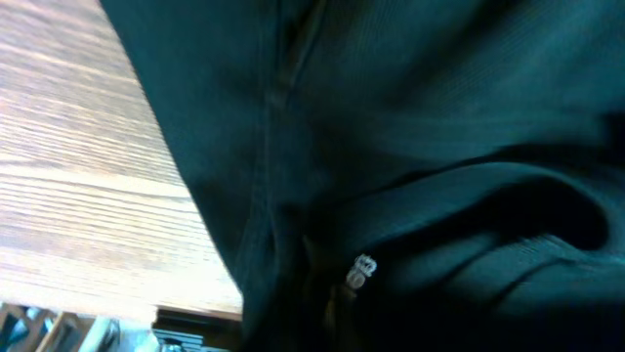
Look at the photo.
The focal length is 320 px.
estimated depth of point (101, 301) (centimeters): 33
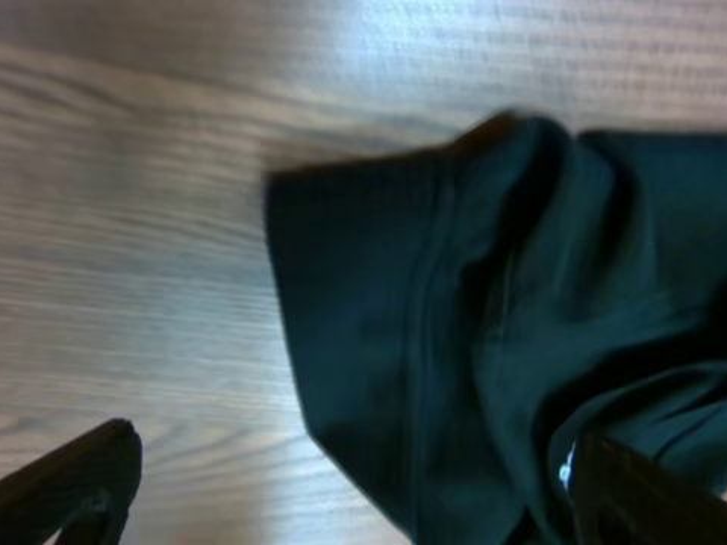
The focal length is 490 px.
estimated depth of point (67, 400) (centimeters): 22
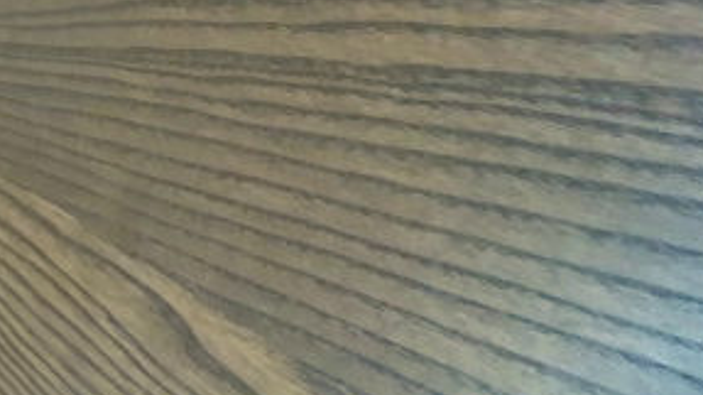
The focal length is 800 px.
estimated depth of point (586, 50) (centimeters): 18
